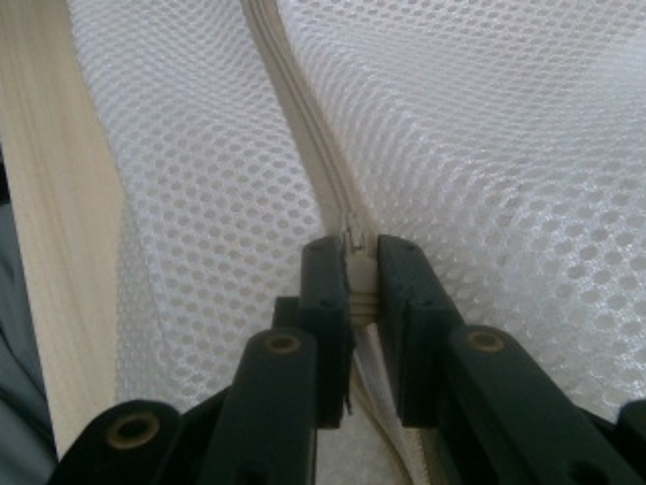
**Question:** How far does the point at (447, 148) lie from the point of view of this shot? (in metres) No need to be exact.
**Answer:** approximately 0.12 metres

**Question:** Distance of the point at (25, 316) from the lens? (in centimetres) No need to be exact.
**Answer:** approximately 20 centimetres

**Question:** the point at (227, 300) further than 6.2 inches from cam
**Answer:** no

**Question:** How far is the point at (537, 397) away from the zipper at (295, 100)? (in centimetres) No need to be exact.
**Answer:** approximately 10 centimetres

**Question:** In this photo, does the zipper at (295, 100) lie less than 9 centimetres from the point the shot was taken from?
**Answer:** no

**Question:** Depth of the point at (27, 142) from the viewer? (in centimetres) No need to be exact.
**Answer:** approximately 16 centimetres

